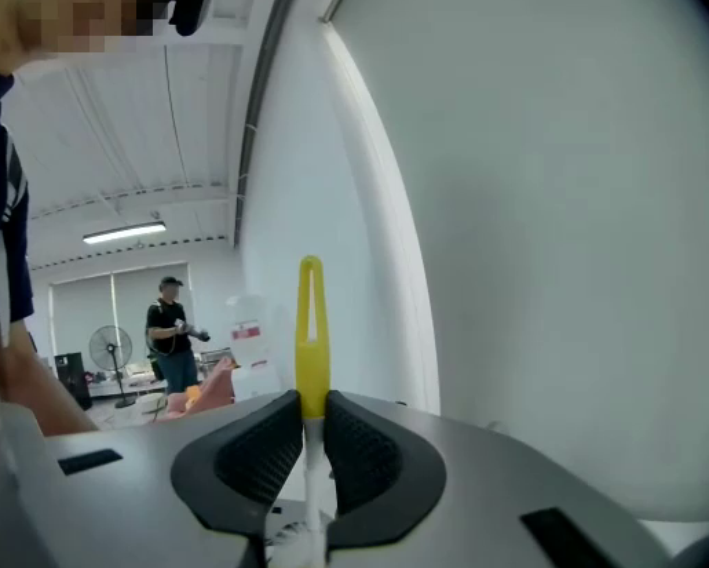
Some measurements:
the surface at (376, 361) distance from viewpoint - 20.0 inches
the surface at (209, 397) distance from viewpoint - 40.1 inches
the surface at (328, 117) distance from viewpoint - 20.3 inches
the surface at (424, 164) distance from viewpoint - 17.4 inches
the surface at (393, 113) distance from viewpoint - 18.8 inches
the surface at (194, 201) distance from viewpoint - 75.5 inches
